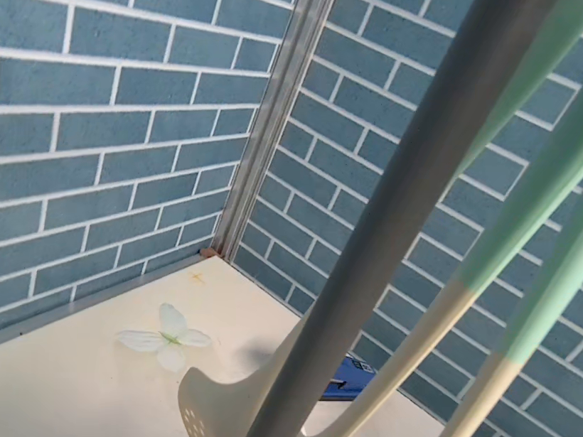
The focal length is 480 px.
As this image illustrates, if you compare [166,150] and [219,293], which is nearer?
[166,150]

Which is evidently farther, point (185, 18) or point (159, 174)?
point (159, 174)

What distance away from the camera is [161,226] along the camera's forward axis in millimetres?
622

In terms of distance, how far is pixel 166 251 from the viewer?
0.660 metres

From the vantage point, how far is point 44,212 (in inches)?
17.28

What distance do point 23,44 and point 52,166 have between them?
10.7cm

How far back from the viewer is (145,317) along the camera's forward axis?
0.542m

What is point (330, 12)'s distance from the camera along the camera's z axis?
2.128 ft

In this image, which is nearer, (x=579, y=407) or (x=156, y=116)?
(x=156, y=116)

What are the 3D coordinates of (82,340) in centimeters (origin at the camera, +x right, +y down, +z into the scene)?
(-22.4, 12.2, 47.1)

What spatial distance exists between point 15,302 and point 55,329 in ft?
0.162

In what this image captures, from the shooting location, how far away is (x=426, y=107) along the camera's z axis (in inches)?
5.94

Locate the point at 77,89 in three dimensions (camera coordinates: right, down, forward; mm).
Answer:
(-188, -104, 409)

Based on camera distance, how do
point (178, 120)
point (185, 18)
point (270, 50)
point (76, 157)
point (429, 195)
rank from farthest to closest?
1. point (270, 50)
2. point (178, 120)
3. point (185, 18)
4. point (76, 157)
5. point (429, 195)

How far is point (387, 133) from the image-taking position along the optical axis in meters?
0.651

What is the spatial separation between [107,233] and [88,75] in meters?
0.183

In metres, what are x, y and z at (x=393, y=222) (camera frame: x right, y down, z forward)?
(0.031, 0.003, 0.160)

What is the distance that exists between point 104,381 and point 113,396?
18 millimetres

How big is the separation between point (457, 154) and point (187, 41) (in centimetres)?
40.7

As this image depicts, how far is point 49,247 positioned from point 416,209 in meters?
0.423

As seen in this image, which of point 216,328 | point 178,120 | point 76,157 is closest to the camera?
point 76,157

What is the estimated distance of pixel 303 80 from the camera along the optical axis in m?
0.680

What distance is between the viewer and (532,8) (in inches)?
5.45
